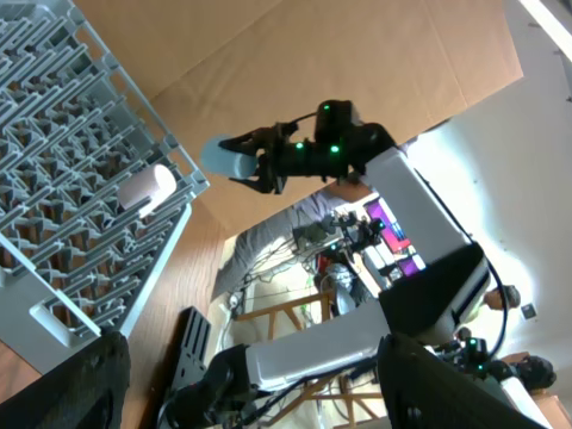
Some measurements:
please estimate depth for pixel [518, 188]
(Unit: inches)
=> 141.7 in.
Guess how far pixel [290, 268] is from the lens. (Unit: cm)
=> 317.7 cm.
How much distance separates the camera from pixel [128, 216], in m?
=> 0.636 m.
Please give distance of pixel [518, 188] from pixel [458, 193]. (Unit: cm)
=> 51.6 cm.
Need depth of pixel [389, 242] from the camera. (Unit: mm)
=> 2738 mm.
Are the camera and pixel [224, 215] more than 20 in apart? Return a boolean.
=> True
